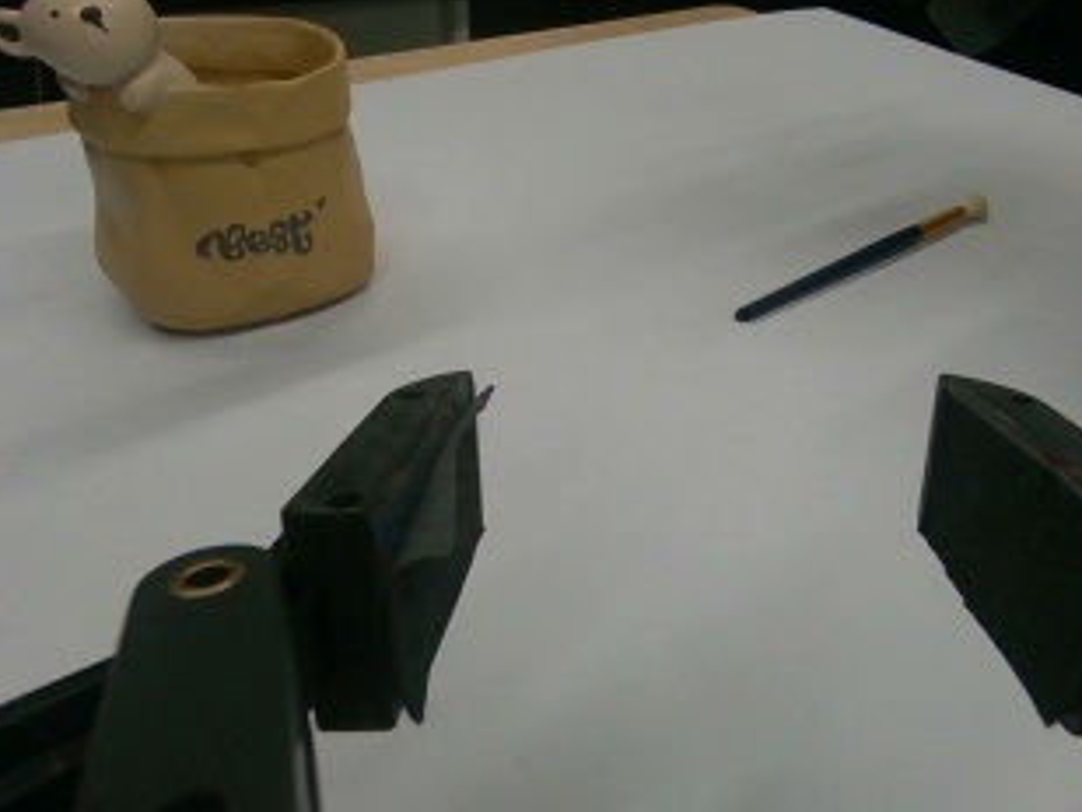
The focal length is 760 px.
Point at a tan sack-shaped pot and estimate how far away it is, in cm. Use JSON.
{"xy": [229, 197], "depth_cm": 21.9}
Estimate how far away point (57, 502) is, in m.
0.19
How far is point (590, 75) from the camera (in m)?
0.47
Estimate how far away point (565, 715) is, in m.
0.16
